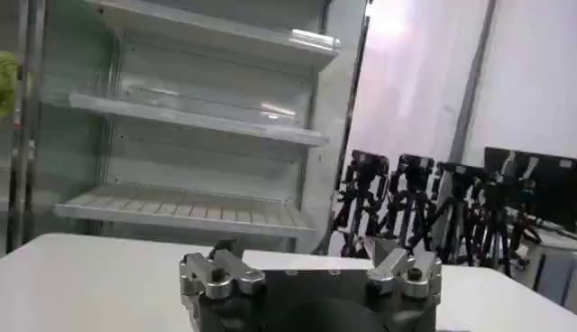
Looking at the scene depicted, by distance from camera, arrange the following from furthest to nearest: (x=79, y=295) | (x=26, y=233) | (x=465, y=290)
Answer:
1. (x=26, y=233)
2. (x=465, y=290)
3. (x=79, y=295)

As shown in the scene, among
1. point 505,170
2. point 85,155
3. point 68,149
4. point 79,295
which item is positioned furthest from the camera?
point 505,170

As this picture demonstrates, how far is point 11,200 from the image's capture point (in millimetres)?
857

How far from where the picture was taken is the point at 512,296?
723 millimetres

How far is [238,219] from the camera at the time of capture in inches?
45.23

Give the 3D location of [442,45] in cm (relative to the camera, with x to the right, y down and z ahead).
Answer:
(94.5, -76.8, 182.7)

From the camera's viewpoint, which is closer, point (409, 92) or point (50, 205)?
point (50, 205)

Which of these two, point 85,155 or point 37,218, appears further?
point 85,155

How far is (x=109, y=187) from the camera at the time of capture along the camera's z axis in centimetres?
126.7

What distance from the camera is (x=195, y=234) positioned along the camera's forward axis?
4.570 ft

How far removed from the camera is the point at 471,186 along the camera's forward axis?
1.46 meters

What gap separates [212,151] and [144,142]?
29.9 centimetres

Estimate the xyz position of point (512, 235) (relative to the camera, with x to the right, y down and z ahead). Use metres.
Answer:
(1.088, 0.318, 1.438)

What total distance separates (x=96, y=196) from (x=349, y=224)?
1.07 metres

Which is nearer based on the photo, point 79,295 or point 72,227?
point 79,295

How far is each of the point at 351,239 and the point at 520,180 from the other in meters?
0.92

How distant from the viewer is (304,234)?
3.745 ft

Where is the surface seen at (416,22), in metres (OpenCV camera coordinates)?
(0.758, -0.883, 1.768)

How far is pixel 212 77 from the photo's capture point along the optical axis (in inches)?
53.97

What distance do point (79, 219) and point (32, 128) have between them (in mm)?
473

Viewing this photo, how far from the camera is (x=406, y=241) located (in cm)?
147.5

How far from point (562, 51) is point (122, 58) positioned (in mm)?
2704

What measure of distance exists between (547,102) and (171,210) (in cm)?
249.9
